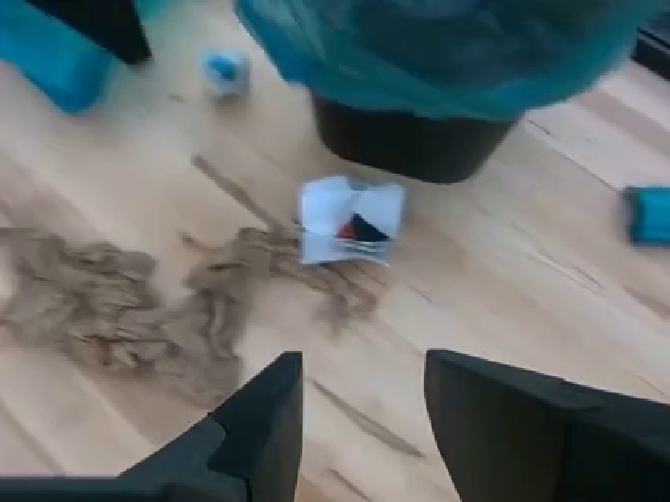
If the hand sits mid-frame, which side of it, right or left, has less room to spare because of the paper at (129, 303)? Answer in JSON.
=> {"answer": "left"}
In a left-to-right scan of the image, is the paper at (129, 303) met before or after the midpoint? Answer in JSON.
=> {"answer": "before"}
